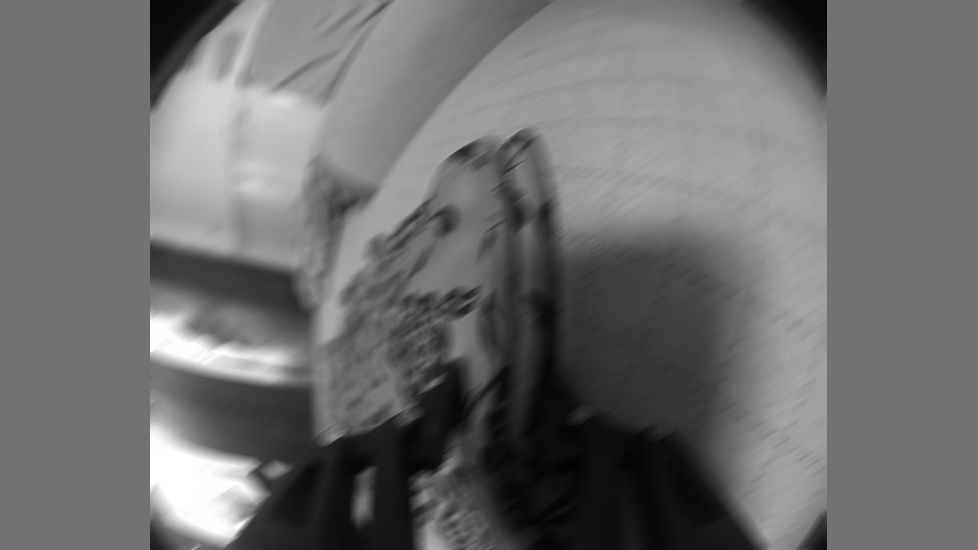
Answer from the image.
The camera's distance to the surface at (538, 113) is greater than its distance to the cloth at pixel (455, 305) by 2 centimetres.
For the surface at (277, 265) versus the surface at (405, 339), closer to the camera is the surface at (405, 339).
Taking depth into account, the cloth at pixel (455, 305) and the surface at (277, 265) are 141 centimetres apart.
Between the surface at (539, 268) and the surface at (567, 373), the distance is 5 centimetres.
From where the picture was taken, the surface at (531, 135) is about 15 centimetres away.
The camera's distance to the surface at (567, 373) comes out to 11 centimetres.
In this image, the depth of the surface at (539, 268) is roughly 11 centimetres.
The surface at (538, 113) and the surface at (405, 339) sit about 19 centimetres from each other.
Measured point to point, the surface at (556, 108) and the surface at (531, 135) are 3 centimetres apart.
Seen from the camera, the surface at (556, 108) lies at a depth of 14 centimetres.
